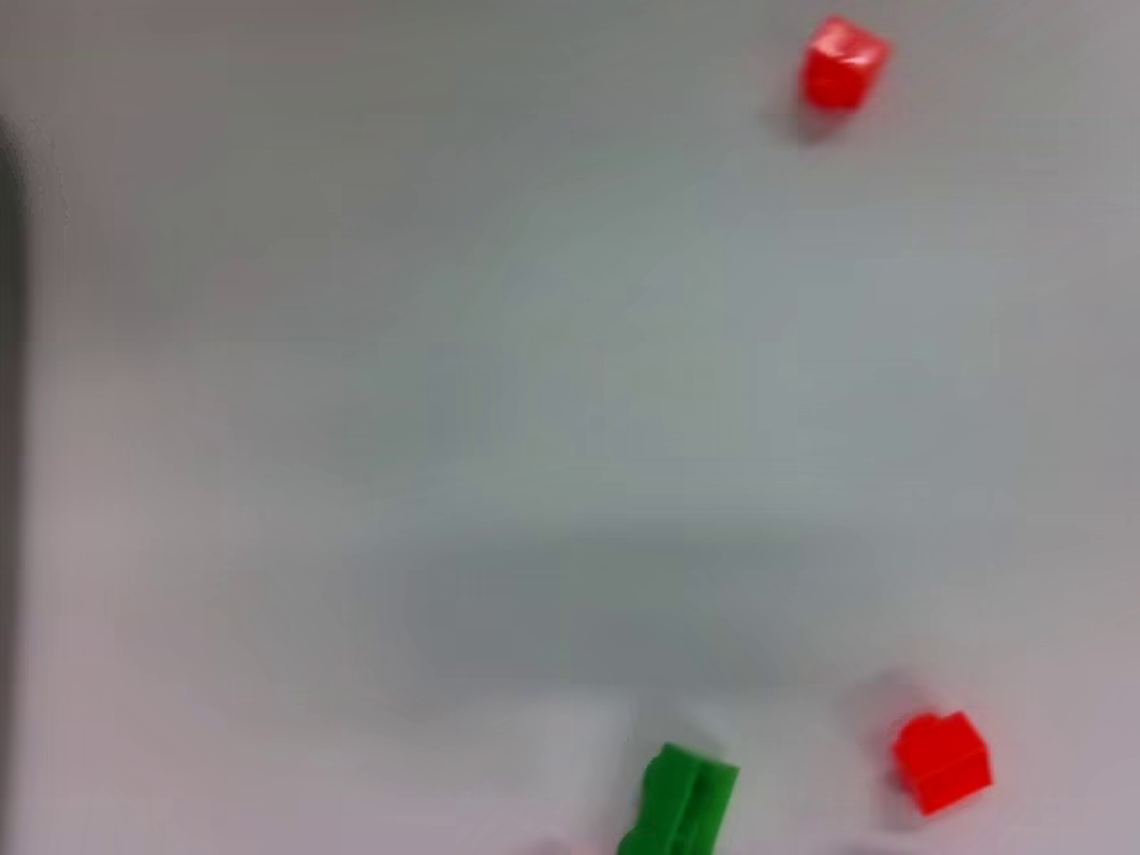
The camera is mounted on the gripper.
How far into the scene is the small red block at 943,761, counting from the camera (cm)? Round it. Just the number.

21

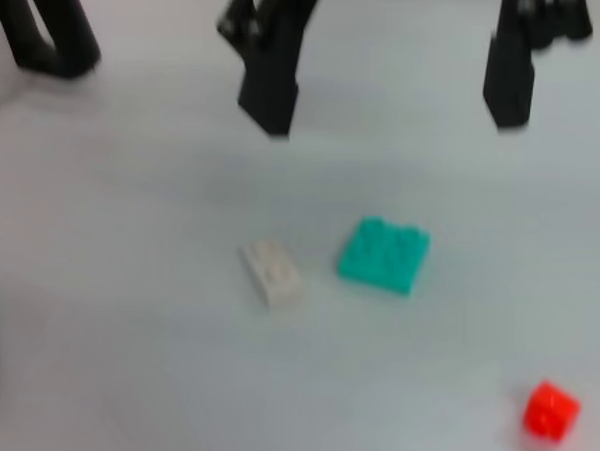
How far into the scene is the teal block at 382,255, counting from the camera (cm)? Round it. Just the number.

35

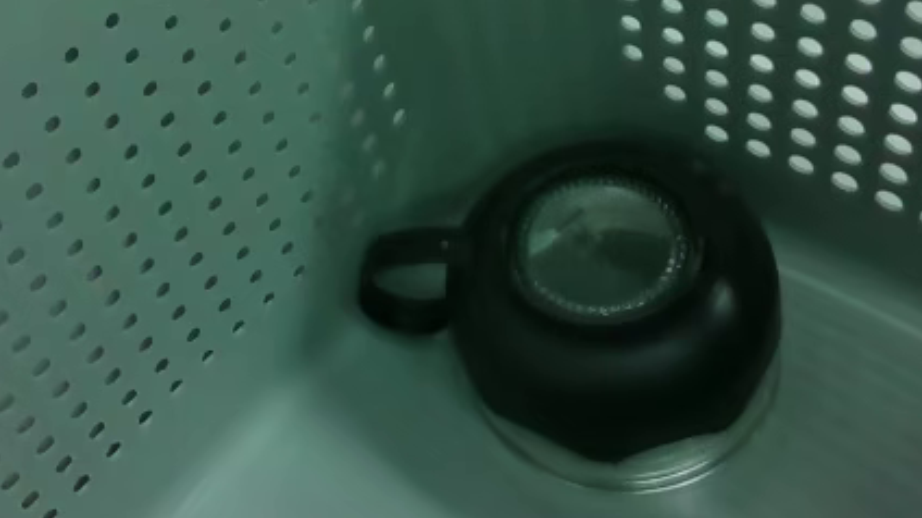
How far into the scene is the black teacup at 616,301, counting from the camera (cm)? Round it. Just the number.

29

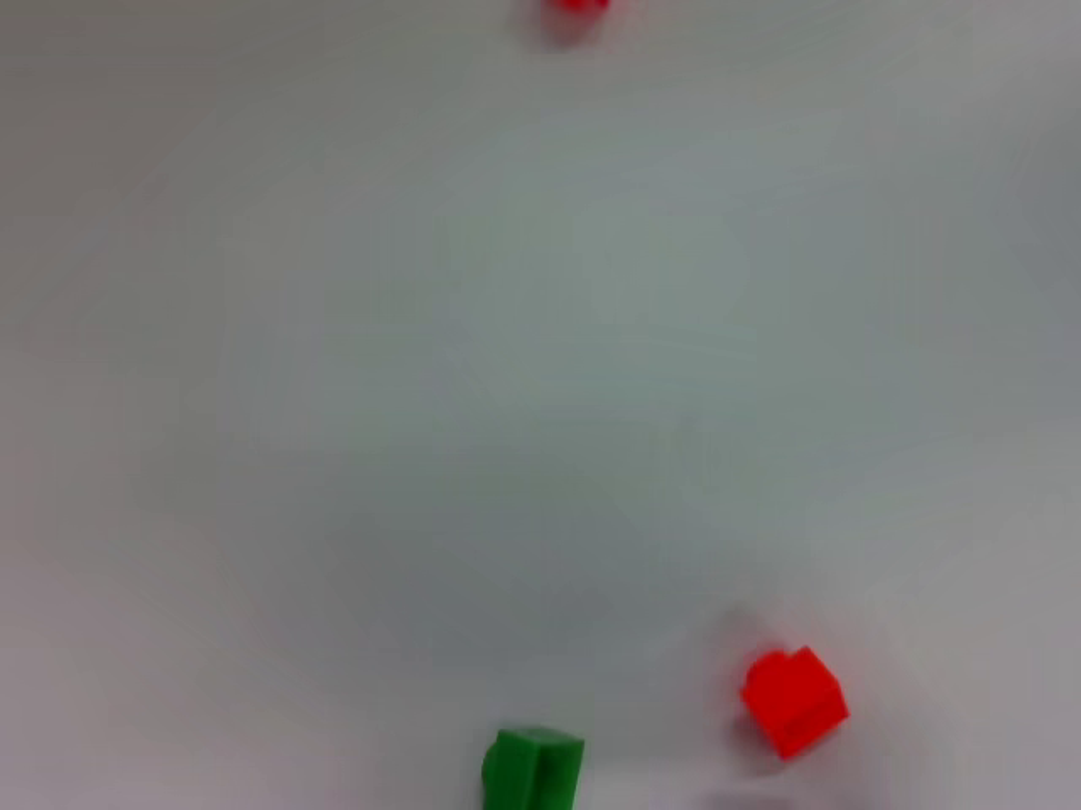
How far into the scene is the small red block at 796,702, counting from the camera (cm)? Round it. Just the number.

18

